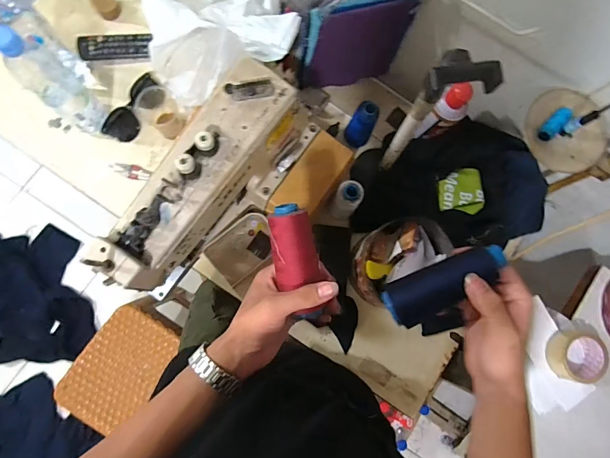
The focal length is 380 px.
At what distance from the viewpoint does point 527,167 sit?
2.191ft

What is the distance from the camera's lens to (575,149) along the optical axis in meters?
0.546

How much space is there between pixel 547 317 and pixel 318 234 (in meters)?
0.482

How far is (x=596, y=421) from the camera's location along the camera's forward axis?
0.706m

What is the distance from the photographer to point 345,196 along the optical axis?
645mm

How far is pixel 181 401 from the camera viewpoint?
367 mm

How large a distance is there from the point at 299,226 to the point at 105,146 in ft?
1.848

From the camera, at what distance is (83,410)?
2.943 feet

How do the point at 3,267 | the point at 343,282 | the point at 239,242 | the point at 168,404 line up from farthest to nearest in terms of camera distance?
1. the point at 3,267
2. the point at 343,282
3. the point at 239,242
4. the point at 168,404

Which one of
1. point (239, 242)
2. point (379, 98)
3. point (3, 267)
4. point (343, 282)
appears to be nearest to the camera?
point (239, 242)

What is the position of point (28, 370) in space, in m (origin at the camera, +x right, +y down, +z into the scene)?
(-0.930, 0.483, 1.307)

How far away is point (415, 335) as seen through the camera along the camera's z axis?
718mm

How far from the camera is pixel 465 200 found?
668mm

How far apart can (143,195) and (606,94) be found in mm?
636

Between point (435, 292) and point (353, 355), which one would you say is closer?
point (435, 292)

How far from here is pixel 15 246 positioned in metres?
1.331

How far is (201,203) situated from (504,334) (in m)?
0.357

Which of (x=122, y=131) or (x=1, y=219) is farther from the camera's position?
(x=1, y=219)

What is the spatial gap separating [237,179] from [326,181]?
0.185m

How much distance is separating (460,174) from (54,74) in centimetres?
70.0

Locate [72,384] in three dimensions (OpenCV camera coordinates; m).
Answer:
(-0.545, 0.369, 0.906)

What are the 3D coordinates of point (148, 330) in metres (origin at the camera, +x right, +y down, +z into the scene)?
(-0.384, 0.252, 0.950)
